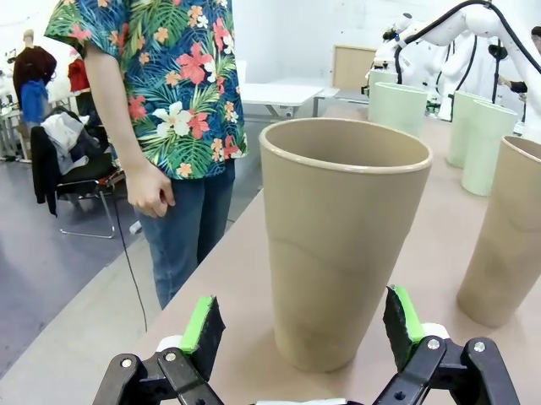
depth at the back tan cup at pixel x=341, y=245 = 5 inches
3D dist the back tan cup at pixel x=341, y=245 to the spot at x=486, y=169 = 18 inches
which farther the spot at x=155, y=213 vs the spot at x=271, y=93 = The spot at x=271, y=93
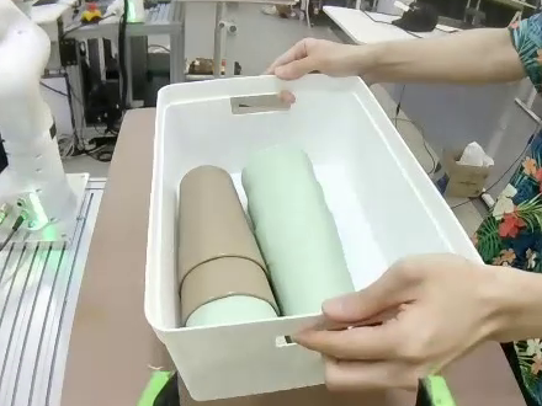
depth at the basket at pixel x=245, y=362 = 12 inches
3D dist the spot at x=451, y=346 to the basket at pixel x=245, y=362 = 6 inches
which farther the spot at x=451, y=346 vs the spot at x=303, y=124 = The spot at x=303, y=124
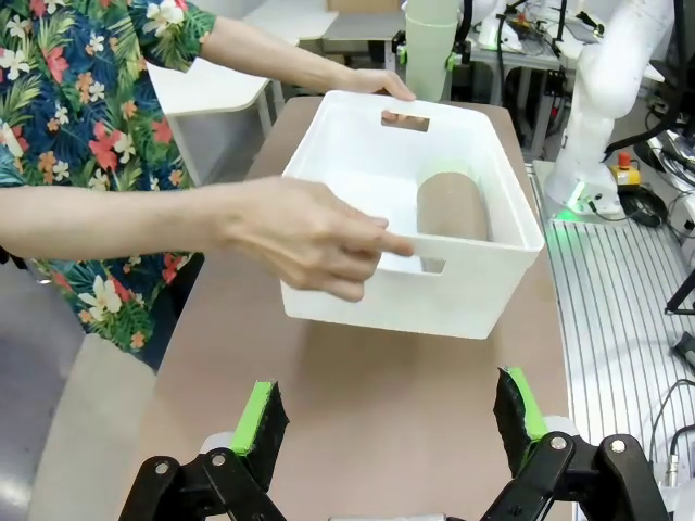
depth at the white basket at pixel x=434, y=294 = 15 inches
3D dist the white basket at pixel x=434, y=294 to the brown table at pixel x=358, y=413 = 8 inches
which farther the spot at x=351, y=403 vs the spot at x=673, y=348 = The spot at x=673, y=348
